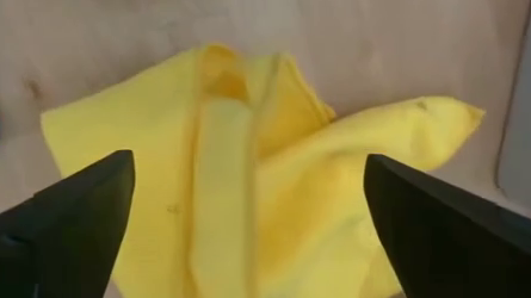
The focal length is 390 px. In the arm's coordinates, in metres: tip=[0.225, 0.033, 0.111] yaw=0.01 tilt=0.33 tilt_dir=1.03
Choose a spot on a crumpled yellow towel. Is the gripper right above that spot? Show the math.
Crumpled yellow towel: at (249, 169)
Going straight down, the gripper lands at: (202, 119)
Gap right in the picture: about 0.026 m
Gap up in the picture: about -0.028 m
Picture right, in the arm's axes = (cos(yaw), sin(yaw)) = (cos(0.01), sin(0.01)) = (1.000, 0.010)
Picture up, in the arm's axes = (-sin(yaw), cos(yaw)) = (-0.010, 1.000)
Move = gap right * picture right + gap up * picture up = 0.026 * (1.000, 0.010) + (-0.028) * (-0.010, 1.000) = (0.026, -0.028) m
Target = tip + move = (0.225, 0.033) + (0.026, -0.028) = (0.251, 0.005) m
Distance to move = sqrt(0.026^2 + (-0.028)^2) = 0.038 m
Lined up (within 0.02 m)? 0.038 >= 0.02, so no
